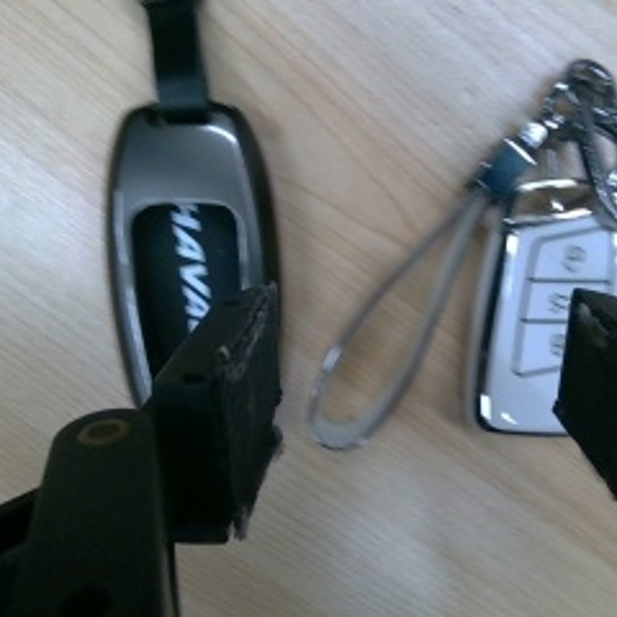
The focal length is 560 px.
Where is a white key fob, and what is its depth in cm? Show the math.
Pixel: (546, 258)
Endpoints: (533, 432), (569, 219)
Size in the image = √((569 − 533)² + (432 − 219)²) = 216 px
Physical size ≈ 5.4 cm
Depth = focal length × physical size / size in the image = 560 × 5.4 / 216 = 14.0 cm
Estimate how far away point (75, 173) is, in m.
0.141
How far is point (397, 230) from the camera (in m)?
0.149
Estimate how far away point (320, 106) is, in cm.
14.3
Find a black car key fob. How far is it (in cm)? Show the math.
Pixel: (191, 201)
Endpoints: (111, 204), (269, 191)
Size in the image = √((269 − 111)² + (204 − 191)²) = 159 px
Physical size ≈ 3.6 cm
Depth = focal length × physical size / size in the image = 560 × 3.6 / 159 = 12.7 cm
